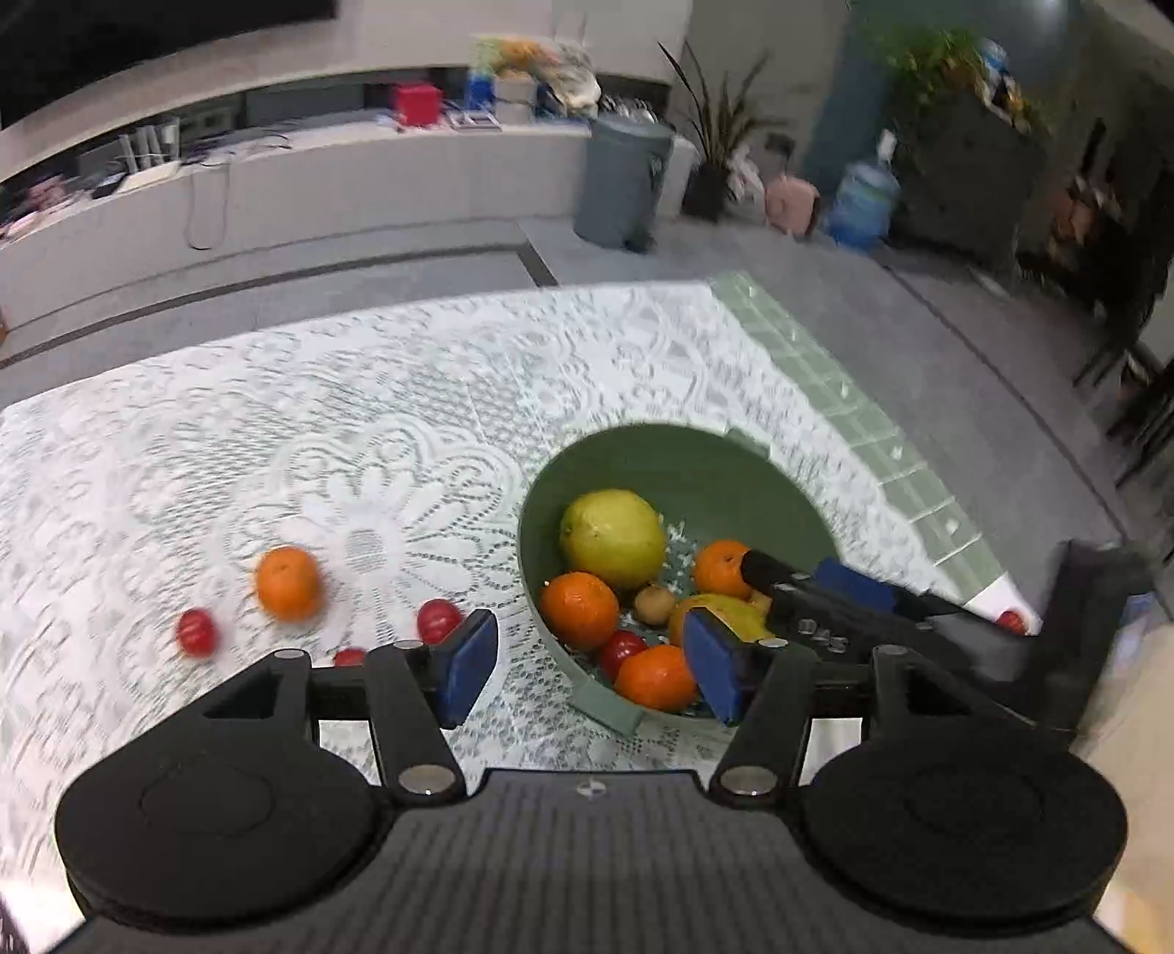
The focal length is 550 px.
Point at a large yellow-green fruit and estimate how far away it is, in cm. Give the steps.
Location: (609, 534)
Edges: (563, 512), (663, 559)
Size in the image = sqrt((663 - 563)^2 + (559 - 512)^2) = 110 px
True size: about 6.9 cm
Depth = focal length * true size / size in the image = 550 * 6.9 / 110 = 34.5 cm
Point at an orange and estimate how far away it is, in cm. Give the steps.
Location: (580, 607)
Edges: (551, 580), (609, 638)
Size in the image = sqrt((609 - 551)^2 + (638 - 580)^2) = 82 px
True size: about 4.7 cm
Depth = focal length * true size / size in the image = 550 * 4.7 / 82 = 31.5 cm
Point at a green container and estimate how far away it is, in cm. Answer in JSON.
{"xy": [711, 481], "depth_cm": 38.0}
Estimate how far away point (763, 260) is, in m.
1.786
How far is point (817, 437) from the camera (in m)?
0.514
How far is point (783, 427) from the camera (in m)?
0.514
